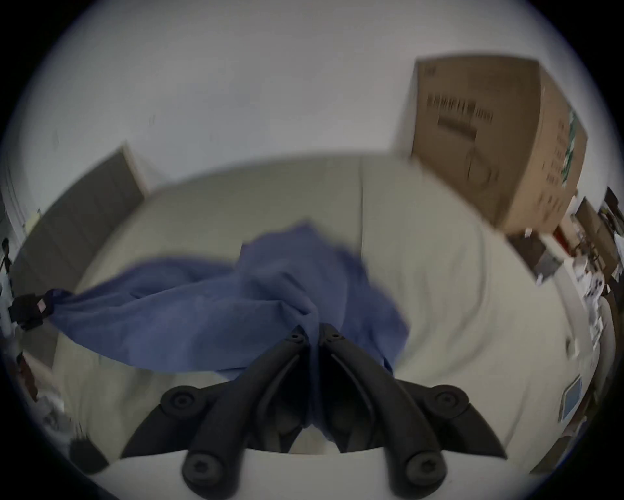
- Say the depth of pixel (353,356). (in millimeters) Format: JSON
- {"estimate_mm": 73}
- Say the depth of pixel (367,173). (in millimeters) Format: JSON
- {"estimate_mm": 539}
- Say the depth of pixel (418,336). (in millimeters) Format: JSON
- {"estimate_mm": 195}
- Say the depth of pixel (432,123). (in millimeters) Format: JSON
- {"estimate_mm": 507}
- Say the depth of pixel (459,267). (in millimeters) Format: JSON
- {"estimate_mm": 261}
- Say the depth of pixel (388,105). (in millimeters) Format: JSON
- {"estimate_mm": 597}
